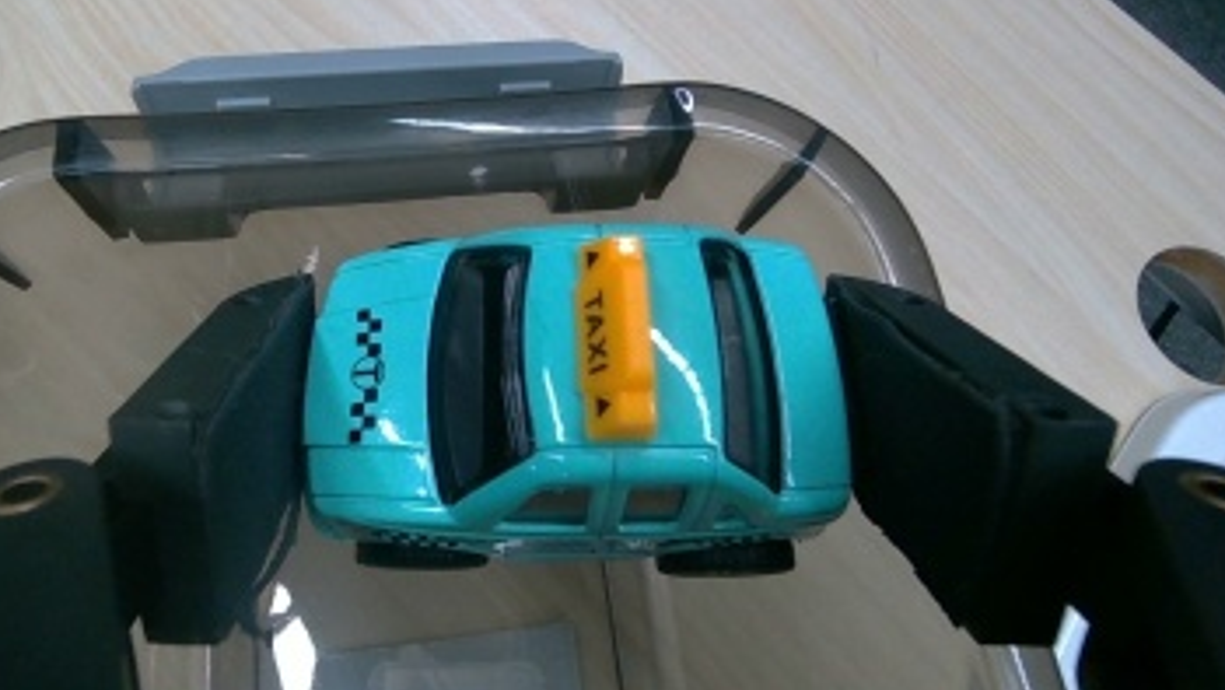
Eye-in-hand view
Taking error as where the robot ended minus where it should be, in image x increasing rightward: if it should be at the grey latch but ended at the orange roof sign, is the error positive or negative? positive
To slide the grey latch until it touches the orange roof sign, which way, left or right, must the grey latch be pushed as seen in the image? right
